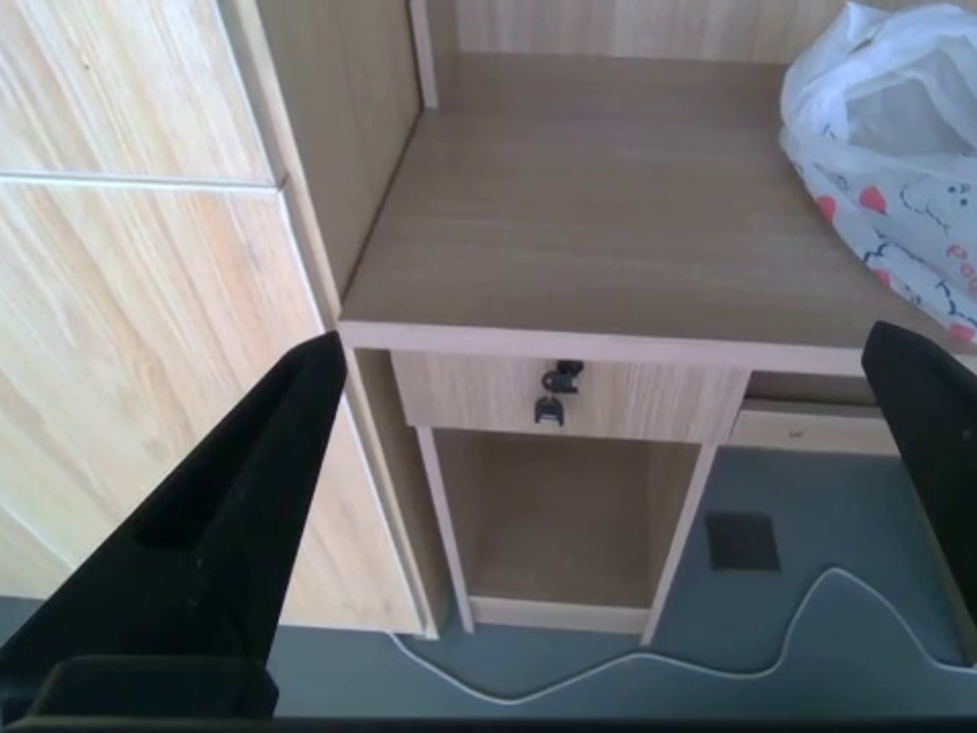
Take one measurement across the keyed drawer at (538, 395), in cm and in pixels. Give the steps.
Real size ≈ 28.8 cm
Endpoints: (400, 388), (737, 407)
Size in the image = √((737 − 400)² + (407 − 388)²) = 338 px
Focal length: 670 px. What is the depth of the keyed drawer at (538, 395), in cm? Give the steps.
Distance = focal length × real size / size in the image = 670 × 28.8 / 338 = 57.1 cm
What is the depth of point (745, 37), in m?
0.747
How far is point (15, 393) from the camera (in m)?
0.596
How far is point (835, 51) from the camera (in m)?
0.590
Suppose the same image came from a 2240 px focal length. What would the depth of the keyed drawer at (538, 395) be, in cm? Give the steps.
Distance = focal length × real size / size in the image = 2240 × 28.8 / 338 = 190.9 cm
